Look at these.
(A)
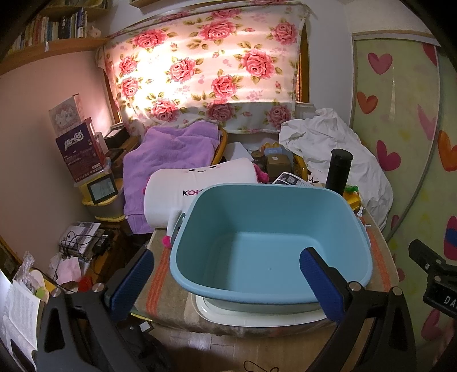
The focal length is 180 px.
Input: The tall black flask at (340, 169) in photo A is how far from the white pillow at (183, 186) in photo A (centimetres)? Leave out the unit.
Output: 47
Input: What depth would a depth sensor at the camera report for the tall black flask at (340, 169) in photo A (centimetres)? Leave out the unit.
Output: 41
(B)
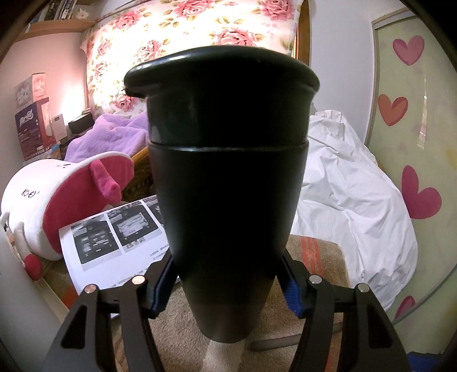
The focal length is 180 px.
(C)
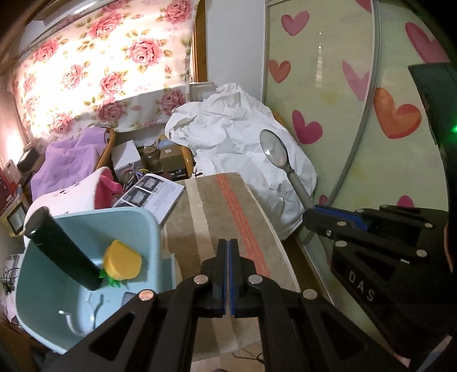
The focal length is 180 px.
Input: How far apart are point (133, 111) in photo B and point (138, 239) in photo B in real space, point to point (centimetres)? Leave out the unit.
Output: 96
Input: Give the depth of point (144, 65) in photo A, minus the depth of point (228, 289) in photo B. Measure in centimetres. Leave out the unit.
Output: 80
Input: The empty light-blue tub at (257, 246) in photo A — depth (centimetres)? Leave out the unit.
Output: 43
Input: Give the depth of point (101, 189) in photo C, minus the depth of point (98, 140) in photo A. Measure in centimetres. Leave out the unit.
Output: -53
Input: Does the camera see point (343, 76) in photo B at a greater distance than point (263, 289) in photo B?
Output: Yep.
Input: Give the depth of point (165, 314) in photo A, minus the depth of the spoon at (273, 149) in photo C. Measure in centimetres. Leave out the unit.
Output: 14
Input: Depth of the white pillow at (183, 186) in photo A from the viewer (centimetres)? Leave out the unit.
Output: 55
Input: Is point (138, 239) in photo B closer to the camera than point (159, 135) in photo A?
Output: Yep.
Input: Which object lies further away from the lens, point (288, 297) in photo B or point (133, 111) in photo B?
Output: point (133, 111) in photo B
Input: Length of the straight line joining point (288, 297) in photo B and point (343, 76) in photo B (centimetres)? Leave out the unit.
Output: 99
